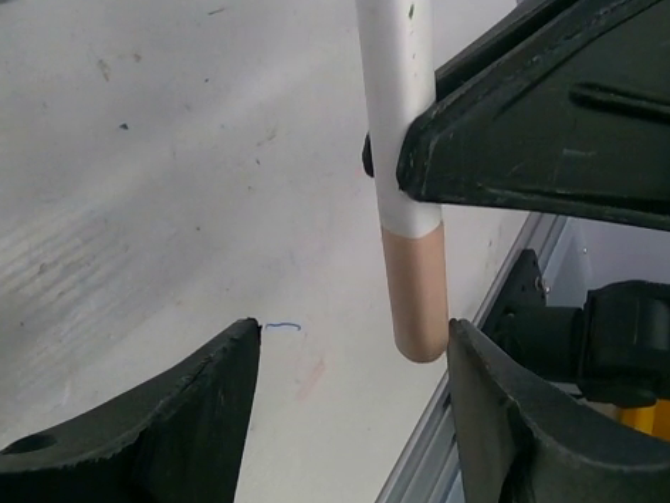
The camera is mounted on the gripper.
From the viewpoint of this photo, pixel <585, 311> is 0.409 meters away.
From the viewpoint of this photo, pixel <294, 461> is 0.274 meters away.
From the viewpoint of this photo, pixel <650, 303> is 0.372 meters away.
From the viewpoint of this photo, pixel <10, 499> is 0.050 meters away.
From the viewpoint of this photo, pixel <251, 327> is 0.144 meters away.
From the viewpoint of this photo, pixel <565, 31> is 0.092 meters away.
